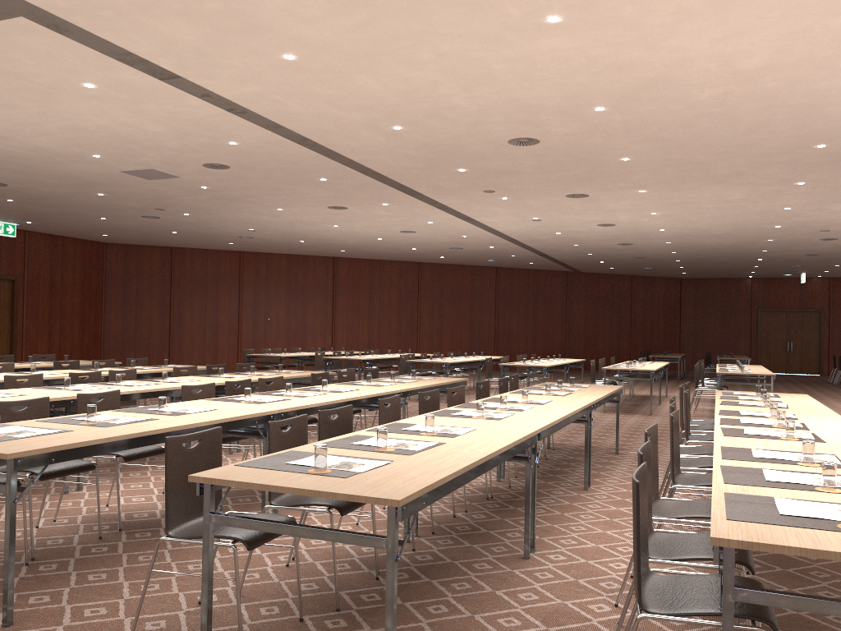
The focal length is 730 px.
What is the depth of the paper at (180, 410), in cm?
533.5
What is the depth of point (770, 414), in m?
5.88
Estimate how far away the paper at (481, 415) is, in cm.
543.5
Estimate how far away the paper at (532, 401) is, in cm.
665.6
